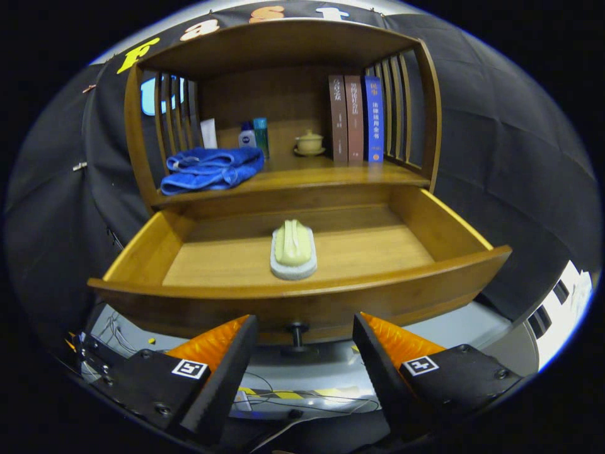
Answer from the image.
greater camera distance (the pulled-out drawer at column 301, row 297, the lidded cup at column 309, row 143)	lidded cup
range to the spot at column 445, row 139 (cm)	69.7
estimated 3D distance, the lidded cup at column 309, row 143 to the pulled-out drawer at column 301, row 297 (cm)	48.6
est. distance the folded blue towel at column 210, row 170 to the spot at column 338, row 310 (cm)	33.7
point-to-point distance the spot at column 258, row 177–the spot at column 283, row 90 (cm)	38.0
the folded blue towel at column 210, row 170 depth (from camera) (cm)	34.1
